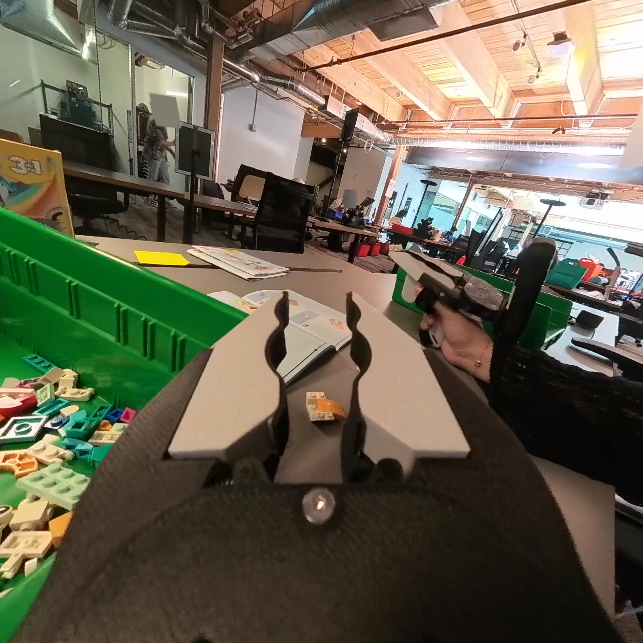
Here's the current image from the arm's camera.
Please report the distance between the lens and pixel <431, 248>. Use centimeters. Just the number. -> 482.0
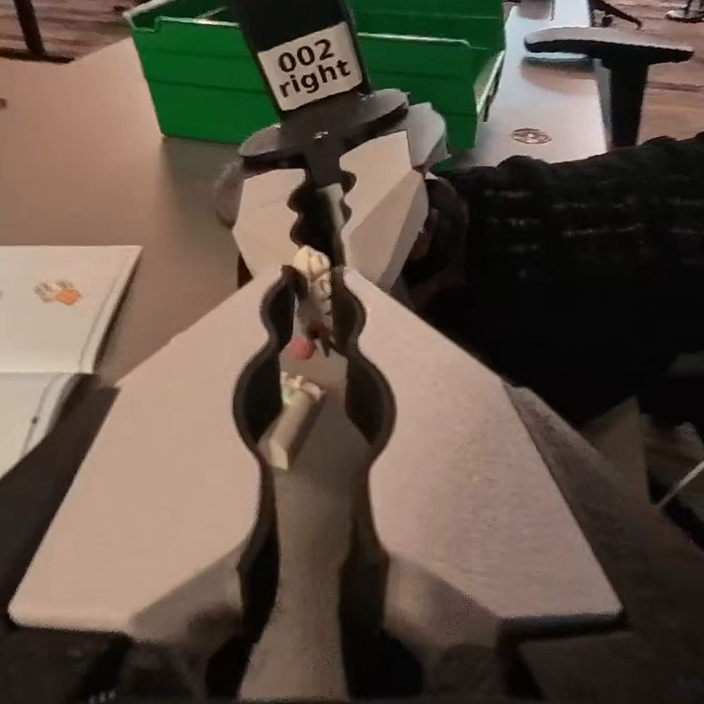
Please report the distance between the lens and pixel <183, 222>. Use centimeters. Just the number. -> 42.5
